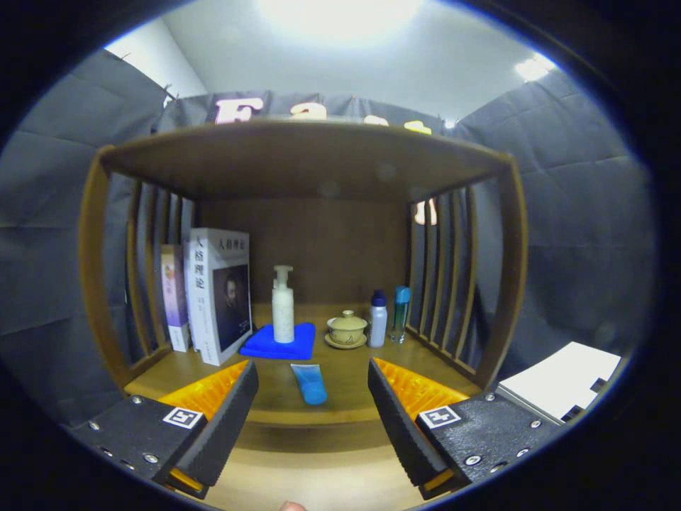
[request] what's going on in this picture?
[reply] two gripper jaws face a wooden shelf holding books, a pump bottle on a blue cloth, a lidded cup, a blue tube and a couple of other bottles.
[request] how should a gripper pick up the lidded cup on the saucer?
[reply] gently, keeping it upright
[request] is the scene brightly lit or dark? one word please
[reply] bright
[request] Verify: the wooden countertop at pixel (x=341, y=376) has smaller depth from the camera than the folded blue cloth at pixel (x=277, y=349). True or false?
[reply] true
